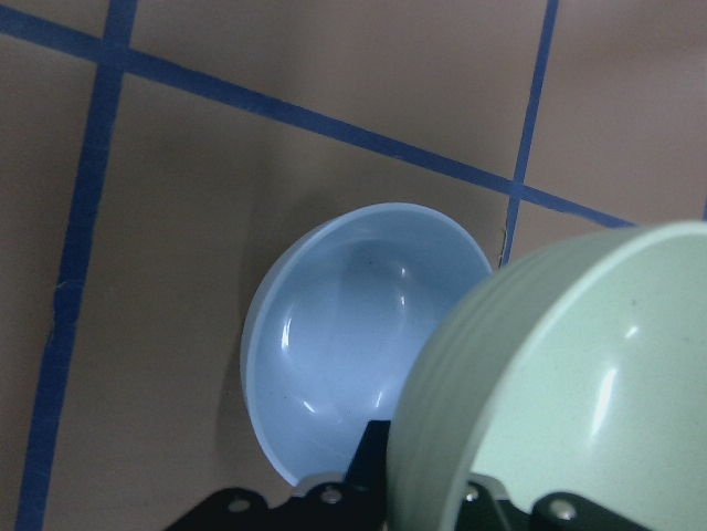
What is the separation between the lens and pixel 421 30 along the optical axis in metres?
0.279

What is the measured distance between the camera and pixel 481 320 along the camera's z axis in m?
0.112

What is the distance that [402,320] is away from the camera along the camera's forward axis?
0.280 meters

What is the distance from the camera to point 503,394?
96 millimetres

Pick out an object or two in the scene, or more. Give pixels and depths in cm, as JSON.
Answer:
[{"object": "green bowl", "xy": [574, 388], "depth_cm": 16.2}, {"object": "blue bowl", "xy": [354, 331], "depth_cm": 27.0}]

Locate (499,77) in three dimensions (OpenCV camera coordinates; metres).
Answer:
(0.088, -0.116, 0.313)

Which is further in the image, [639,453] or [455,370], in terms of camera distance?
[639,453]

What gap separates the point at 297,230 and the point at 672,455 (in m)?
0.179

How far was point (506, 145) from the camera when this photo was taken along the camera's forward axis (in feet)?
1.058

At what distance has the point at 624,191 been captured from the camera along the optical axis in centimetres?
39.3

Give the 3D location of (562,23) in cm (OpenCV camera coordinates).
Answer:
(13.6, -16.0, 33.6)

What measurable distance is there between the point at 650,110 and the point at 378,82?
252 mm

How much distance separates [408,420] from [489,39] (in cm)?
26.3

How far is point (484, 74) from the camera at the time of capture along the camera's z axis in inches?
12.05

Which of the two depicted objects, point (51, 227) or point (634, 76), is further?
point (634, 76)

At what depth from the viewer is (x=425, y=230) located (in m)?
0.244

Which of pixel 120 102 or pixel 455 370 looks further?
pixel 120 102
